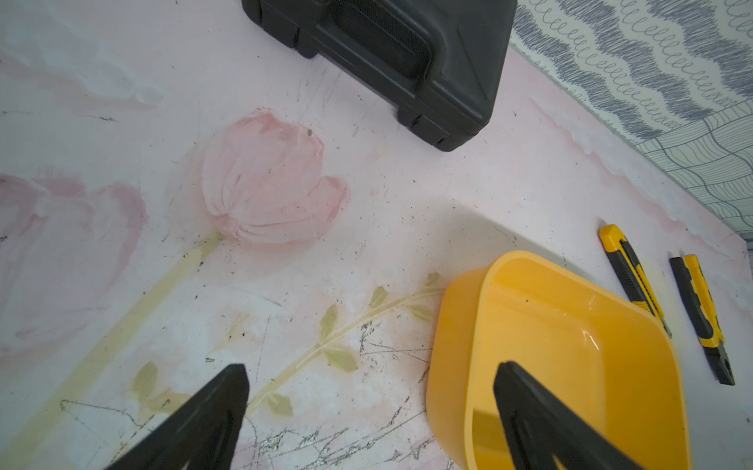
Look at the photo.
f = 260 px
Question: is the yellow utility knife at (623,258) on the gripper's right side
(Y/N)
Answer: Y

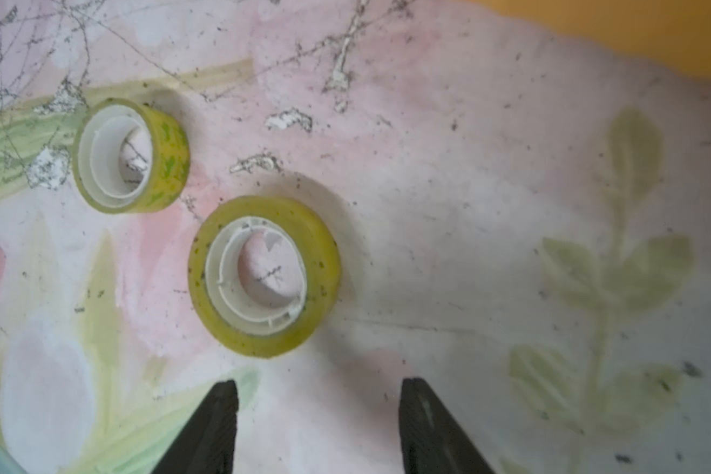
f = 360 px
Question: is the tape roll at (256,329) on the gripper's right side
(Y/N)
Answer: N

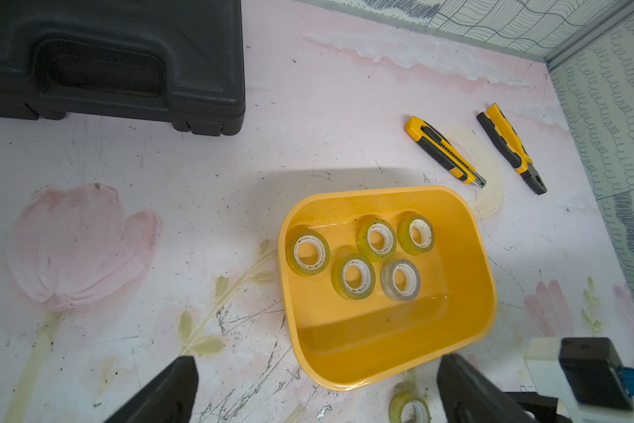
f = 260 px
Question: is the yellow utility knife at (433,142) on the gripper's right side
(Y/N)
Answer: Y

